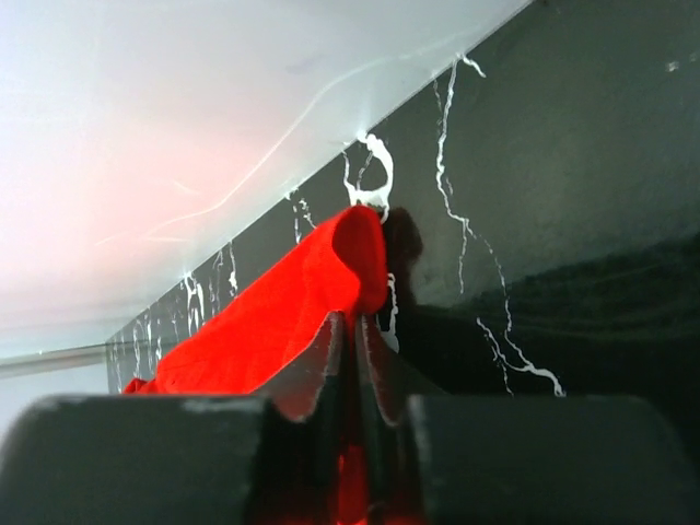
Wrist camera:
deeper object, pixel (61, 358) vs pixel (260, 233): pixel (61, 358)
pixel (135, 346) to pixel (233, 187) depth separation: 13 in
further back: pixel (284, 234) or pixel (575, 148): pixel (284, 234)
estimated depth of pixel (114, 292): 13 in
